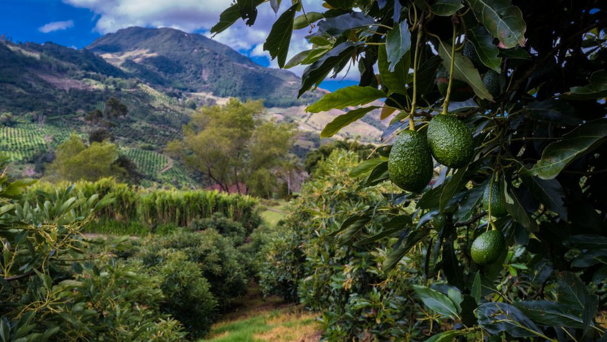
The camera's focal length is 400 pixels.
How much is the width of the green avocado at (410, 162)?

70mm

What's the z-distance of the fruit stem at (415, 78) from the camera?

635mm

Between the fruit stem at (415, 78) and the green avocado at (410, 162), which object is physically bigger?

the fruit stem

